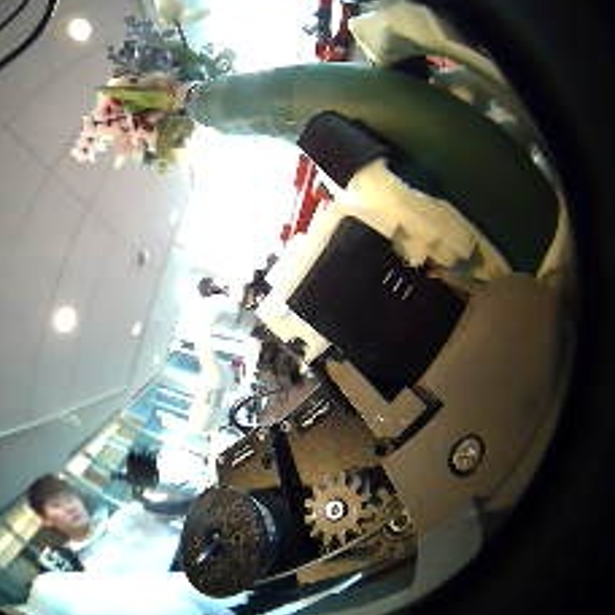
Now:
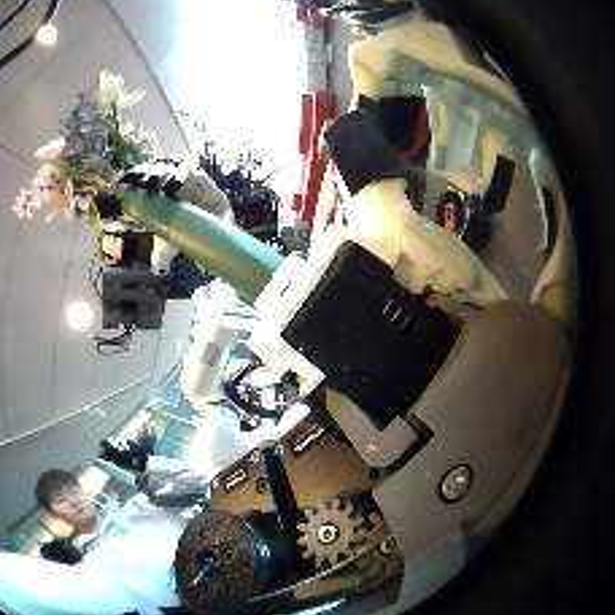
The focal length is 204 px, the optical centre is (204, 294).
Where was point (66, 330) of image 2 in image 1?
[51, 332]
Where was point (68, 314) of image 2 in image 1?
[56, 316]
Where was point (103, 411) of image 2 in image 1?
[79, 418]
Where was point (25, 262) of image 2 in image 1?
[21, 260]
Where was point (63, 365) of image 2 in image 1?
[44, 368]
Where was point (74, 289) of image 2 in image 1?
[65, 292]
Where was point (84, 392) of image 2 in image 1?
[63, 397]
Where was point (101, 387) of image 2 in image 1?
[78, 393]
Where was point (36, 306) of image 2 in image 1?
[26, 305]
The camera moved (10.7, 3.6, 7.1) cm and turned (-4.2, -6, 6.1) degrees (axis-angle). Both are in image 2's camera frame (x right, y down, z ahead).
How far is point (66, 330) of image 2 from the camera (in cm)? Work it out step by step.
In image 1: (51, 332)
Lens distortion: too large to triangulate
Estimated depth ≈ 162.8 cm
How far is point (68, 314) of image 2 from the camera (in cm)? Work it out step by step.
In image 1: (56, 316)
Lens distortion: too large to triangulate
Estimated depth ≈ 164.8 cm
